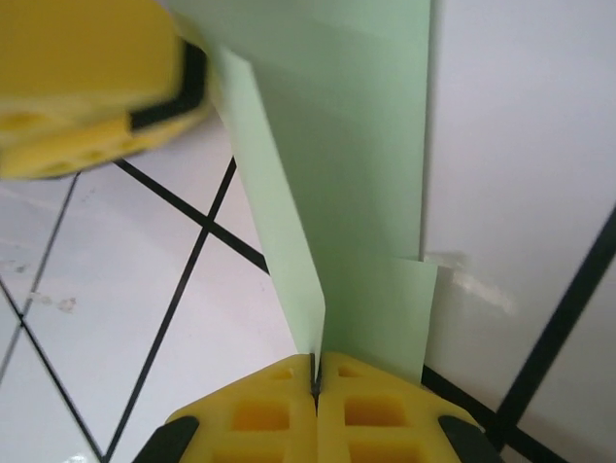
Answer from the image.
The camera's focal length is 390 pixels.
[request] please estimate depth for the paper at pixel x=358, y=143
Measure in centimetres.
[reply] about 9.9cm
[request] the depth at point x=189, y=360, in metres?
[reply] about 0.126m
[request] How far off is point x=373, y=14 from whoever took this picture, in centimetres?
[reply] about 9.9cm
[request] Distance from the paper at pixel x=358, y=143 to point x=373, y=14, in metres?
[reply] about 0.034m
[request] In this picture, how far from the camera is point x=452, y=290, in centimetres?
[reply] about 8.4cm
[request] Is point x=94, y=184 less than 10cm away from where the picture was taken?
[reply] no
